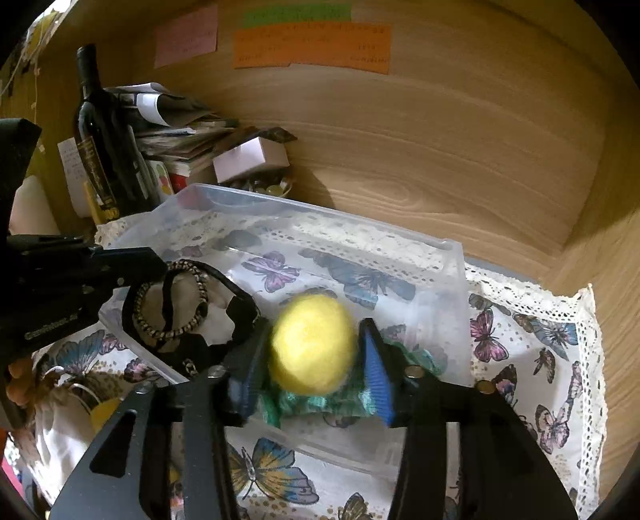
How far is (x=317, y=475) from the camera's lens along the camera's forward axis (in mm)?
111

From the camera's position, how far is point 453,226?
293mm

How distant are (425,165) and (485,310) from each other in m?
0.18

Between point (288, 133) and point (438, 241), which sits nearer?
point (438, 241)

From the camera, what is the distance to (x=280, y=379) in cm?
9.3

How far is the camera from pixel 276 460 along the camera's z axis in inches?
4.59

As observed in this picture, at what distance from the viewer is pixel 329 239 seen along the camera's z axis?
0.27 m

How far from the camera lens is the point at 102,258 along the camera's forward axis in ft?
0.38

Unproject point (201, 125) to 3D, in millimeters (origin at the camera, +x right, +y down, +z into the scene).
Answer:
(-148, -184, 260)

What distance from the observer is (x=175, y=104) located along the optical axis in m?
0.22

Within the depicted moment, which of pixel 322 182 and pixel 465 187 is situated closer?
pixel 465 187

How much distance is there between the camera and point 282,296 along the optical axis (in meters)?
0.22

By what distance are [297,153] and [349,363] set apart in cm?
29.0

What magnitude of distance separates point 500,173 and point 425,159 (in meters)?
0.10

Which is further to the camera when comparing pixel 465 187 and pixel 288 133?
pixel 288 133

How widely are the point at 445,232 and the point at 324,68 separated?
264mm

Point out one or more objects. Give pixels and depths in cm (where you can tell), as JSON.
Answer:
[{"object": "clear plastic bin", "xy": [452, 256]}, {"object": "dark wine bottle", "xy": [100, 132]}, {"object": "yellow felt ball", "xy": [314, 344], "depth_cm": 9.1}, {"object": "black-and-white braided hair tie", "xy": [172, 304]}]

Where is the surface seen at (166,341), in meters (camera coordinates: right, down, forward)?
(-0.099, 0.051, 0.139)
